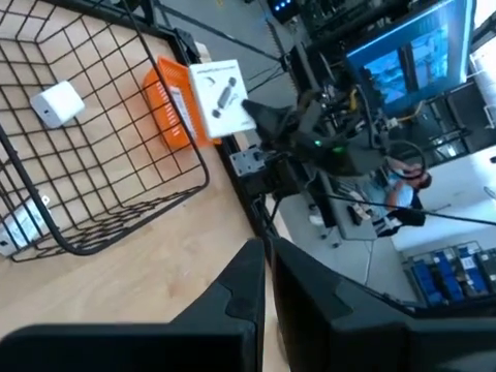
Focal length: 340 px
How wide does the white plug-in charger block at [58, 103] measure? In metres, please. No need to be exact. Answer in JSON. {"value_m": 0.05}
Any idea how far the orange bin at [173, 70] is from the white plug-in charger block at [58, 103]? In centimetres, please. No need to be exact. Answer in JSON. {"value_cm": 25}
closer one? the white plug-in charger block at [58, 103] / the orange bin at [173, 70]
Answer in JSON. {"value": "white plug-in charger block"}
